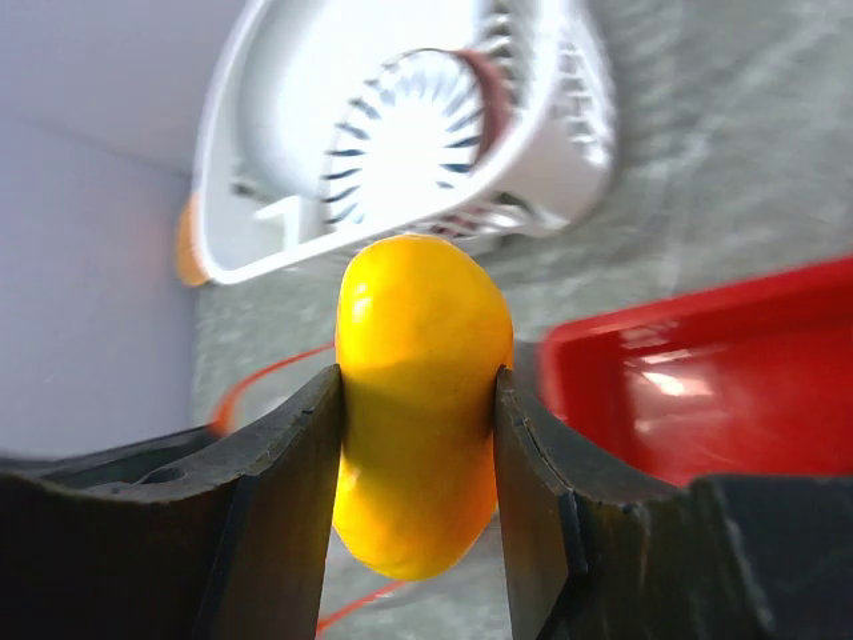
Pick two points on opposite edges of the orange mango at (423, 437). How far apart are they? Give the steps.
True span ~ 9.7 cm
Edges: (421, 578), (426, 237)
Span in the image = sqrt((426 - 421)**2 + (578 - 237)**2) = 341 px
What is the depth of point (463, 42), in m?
0.48
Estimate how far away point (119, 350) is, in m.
0.77
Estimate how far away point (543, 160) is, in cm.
33.4
